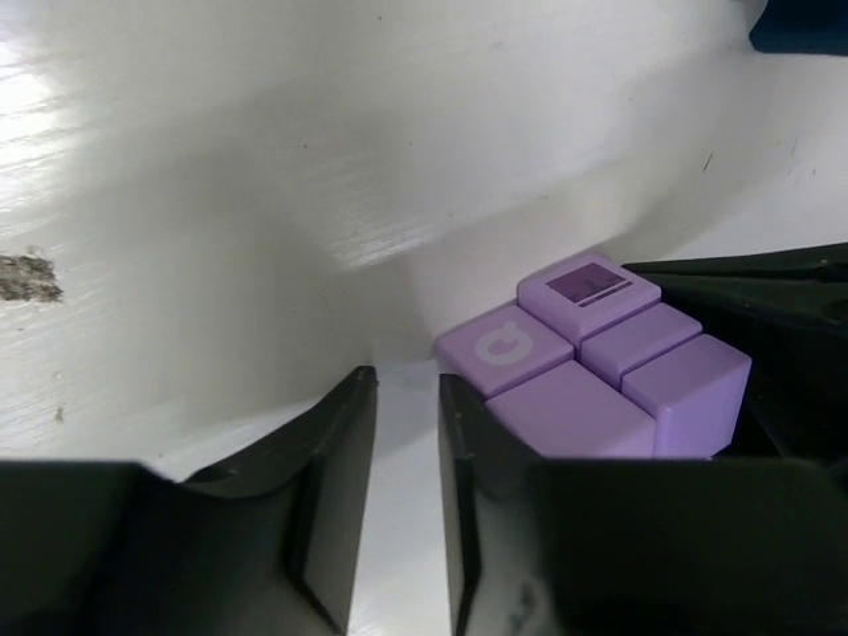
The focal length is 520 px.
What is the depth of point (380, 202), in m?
0.128
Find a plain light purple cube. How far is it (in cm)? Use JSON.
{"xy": [690, 387], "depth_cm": 12.2}
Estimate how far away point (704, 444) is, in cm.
13.3
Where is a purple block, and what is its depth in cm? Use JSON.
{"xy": [505, 347], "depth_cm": 14.6}
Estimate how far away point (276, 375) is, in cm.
13.8
